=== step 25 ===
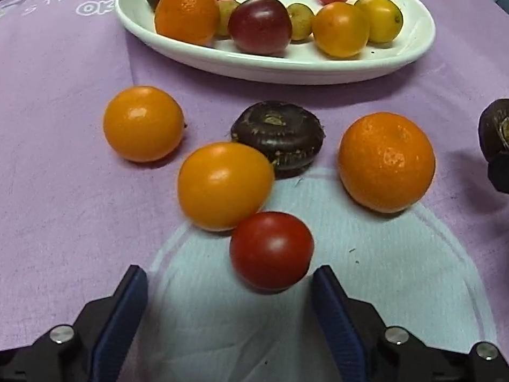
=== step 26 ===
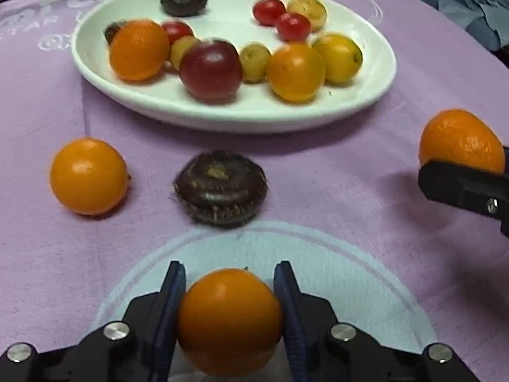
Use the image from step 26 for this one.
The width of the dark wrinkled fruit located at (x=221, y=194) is 4.0 cm.
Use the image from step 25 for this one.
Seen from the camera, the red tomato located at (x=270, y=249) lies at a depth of 10.8 cm.
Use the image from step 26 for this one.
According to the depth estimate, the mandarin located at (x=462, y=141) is 11.6 cm from the camera.
